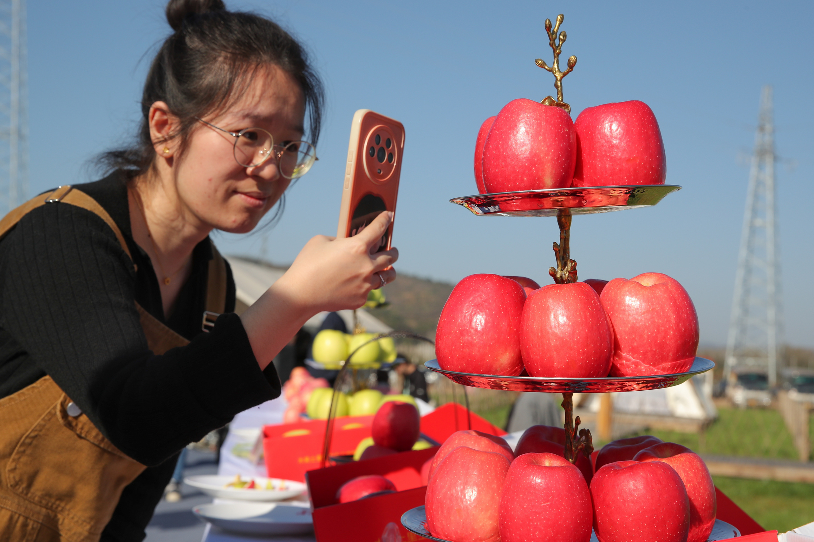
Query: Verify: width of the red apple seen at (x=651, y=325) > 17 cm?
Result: no
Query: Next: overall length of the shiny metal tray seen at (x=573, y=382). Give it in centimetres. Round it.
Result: approximately 25 cm
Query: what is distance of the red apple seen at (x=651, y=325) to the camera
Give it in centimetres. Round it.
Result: approximately 76 cm
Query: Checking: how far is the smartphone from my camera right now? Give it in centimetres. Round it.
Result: approximately 92 cm
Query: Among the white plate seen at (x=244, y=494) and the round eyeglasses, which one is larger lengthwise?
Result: the white plate
